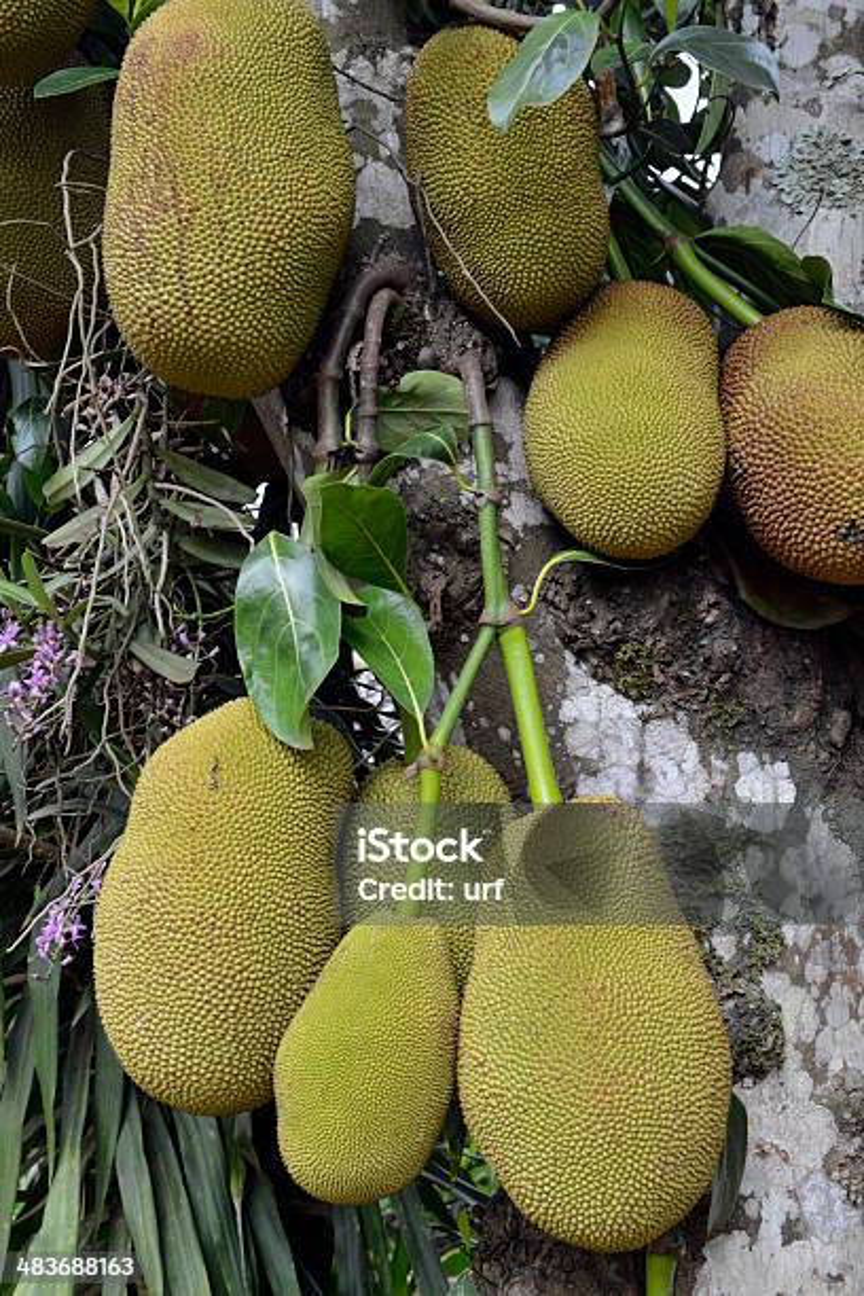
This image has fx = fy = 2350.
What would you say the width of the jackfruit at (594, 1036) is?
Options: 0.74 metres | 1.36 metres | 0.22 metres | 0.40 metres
0.22 metres
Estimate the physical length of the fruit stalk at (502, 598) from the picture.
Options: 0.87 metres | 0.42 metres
0.42 metres
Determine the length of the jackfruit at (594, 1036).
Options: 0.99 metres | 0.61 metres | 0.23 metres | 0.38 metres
0.38 metres
